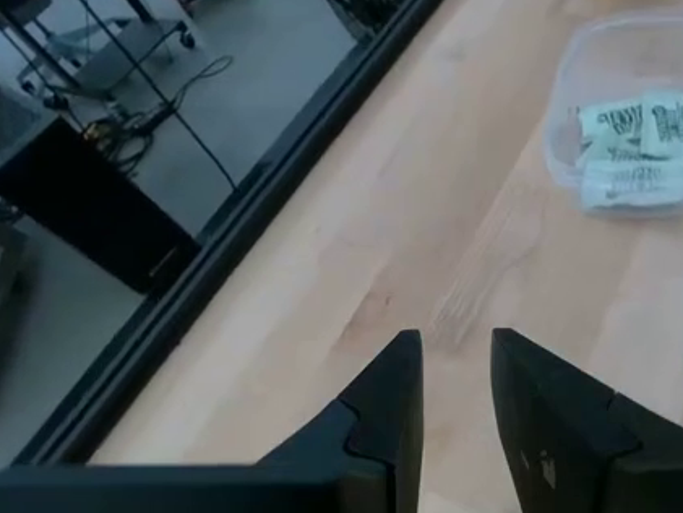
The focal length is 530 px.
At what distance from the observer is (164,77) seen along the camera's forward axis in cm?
258.8

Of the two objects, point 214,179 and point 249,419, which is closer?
point 249,419

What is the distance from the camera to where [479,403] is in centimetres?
26.6

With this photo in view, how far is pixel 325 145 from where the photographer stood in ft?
1.428

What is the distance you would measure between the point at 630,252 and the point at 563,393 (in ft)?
0.803

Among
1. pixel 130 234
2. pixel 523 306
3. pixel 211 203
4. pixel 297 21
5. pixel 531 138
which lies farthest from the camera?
pixel 297 21

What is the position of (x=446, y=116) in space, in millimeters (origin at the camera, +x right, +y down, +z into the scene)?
(83, -110, 403)

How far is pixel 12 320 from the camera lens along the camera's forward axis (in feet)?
6.329

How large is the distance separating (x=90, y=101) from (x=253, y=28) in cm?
83.9

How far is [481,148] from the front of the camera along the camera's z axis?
1.210 feet

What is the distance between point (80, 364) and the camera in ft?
5.463

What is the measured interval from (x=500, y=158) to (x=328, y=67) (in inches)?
73.83

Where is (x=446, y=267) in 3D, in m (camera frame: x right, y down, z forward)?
(0.066, 0.007, 0.323)

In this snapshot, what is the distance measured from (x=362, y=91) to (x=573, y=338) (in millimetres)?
284

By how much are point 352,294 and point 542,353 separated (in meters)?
0.253

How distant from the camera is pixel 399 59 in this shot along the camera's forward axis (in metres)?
0.472

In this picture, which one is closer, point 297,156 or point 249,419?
point 249,419

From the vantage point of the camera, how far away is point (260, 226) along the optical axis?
409 mm

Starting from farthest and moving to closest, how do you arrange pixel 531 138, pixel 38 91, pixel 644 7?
pixel 38 91, pixel 644 7, pixel 531 138

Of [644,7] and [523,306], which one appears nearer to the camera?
[523,306]

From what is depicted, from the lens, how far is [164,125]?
2.312 metres

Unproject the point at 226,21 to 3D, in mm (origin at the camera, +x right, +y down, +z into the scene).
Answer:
(-568, -1174, 2695)

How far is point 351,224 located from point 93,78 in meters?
2.674
